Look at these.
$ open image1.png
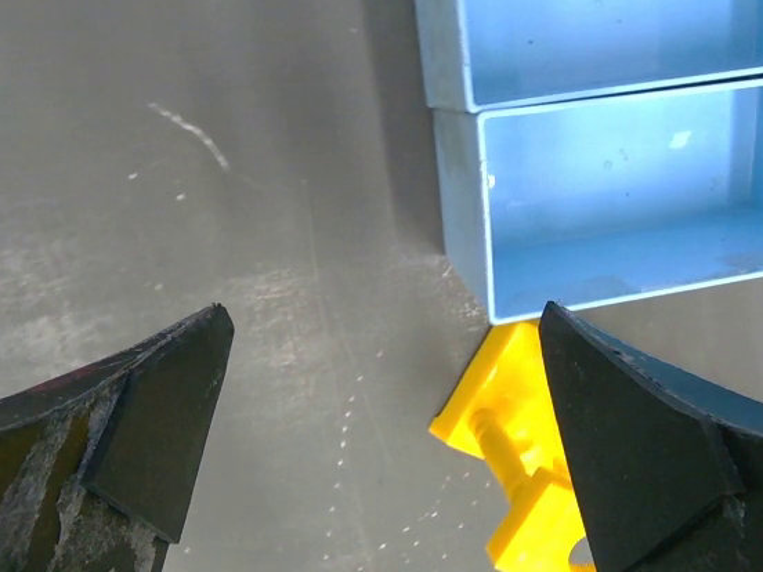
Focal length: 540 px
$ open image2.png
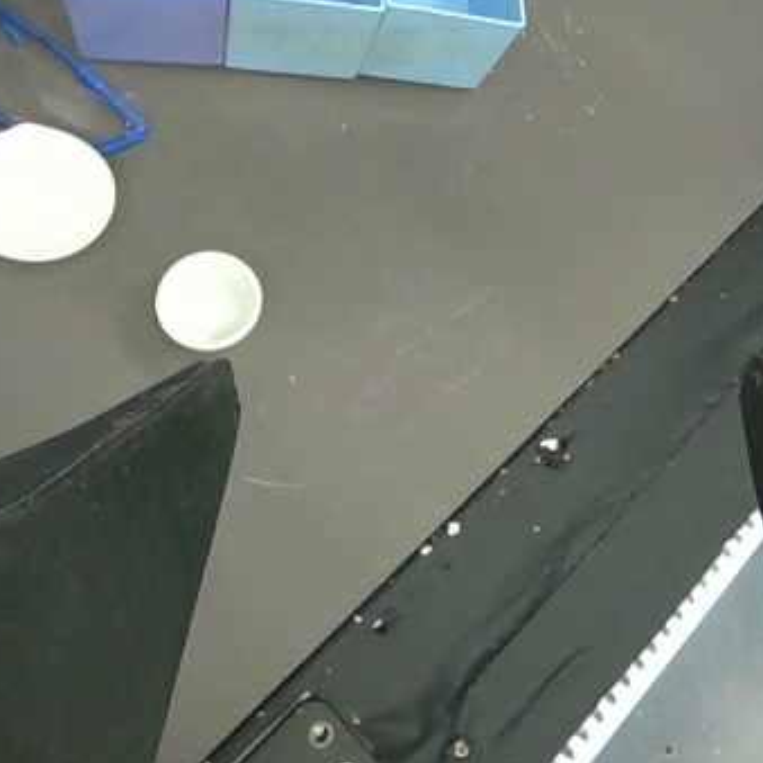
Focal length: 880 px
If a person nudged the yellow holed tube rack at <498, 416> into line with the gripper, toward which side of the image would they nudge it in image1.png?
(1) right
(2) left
2
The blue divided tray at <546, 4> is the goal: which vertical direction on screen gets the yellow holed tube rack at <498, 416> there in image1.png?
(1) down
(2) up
2
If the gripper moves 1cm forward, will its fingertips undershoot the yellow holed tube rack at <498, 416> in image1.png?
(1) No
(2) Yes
2
